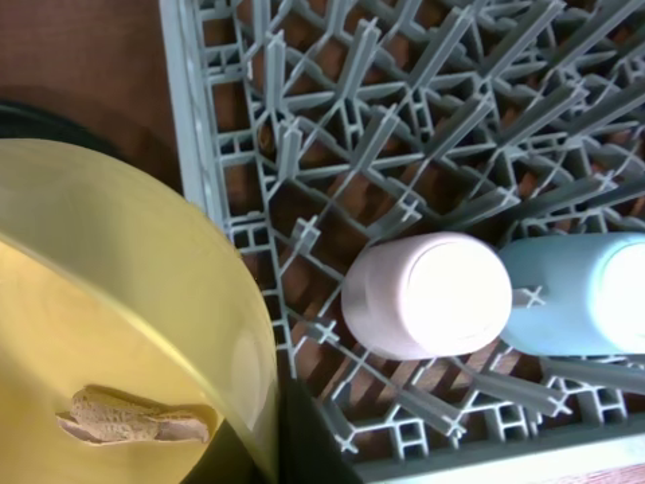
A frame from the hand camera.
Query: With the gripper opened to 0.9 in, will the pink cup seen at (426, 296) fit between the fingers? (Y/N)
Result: N
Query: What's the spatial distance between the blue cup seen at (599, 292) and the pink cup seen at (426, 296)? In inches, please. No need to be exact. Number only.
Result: 3
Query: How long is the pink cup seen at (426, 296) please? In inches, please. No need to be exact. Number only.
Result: 4
